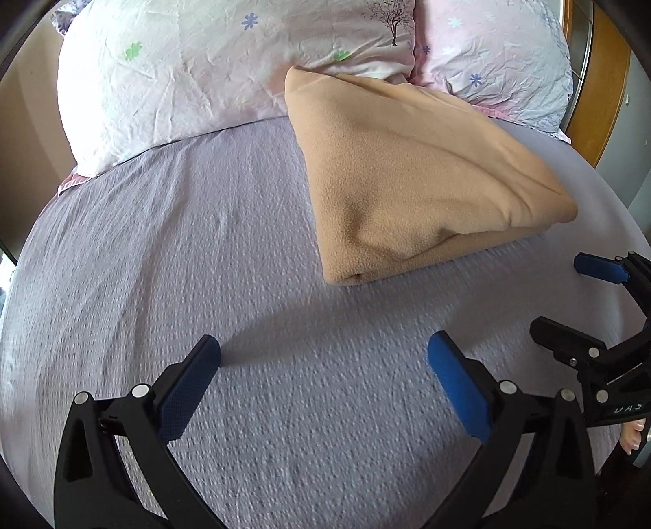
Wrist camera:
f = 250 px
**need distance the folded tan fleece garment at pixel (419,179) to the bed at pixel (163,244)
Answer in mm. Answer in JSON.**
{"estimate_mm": 166}

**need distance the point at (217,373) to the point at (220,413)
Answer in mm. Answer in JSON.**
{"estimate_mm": 19}

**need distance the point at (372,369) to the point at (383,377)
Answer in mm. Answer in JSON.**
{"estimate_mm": 7}

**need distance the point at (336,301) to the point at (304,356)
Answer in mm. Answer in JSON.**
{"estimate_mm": 32}

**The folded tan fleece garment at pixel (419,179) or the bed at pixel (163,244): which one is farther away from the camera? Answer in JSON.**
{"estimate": "bed"}

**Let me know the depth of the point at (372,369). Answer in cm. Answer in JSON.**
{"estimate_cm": 10.7}

